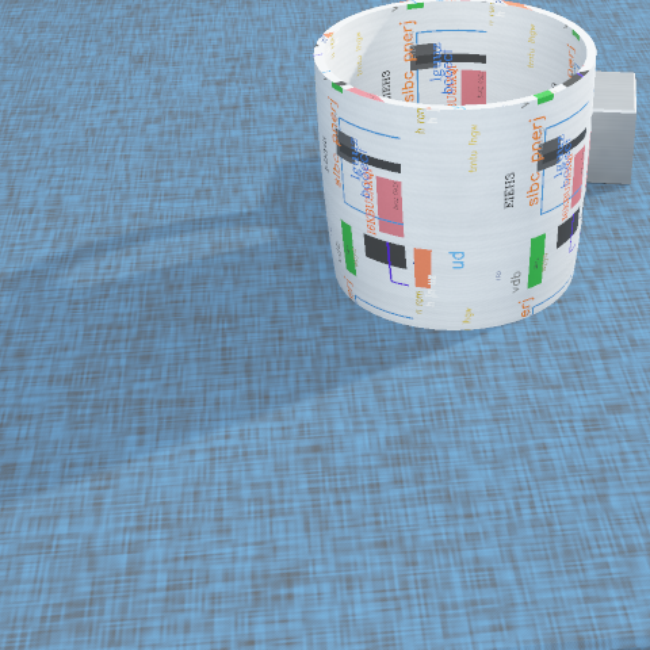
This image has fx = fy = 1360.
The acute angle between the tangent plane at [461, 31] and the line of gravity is 0 deg.
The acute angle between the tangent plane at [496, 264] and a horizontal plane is 87 deg.
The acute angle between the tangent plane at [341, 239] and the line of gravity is 4 deg.
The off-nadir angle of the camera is 56 deg.
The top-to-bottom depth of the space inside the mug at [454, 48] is 83 mm.
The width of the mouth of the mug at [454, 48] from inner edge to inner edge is 89 mm.
